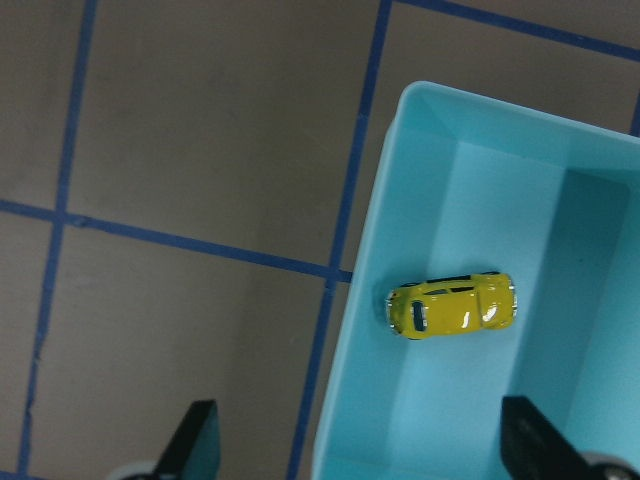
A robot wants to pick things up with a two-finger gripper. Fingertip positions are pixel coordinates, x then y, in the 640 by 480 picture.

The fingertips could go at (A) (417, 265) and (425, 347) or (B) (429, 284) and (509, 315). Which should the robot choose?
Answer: A

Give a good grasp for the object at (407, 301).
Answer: [[445, 265], [451, 337]]

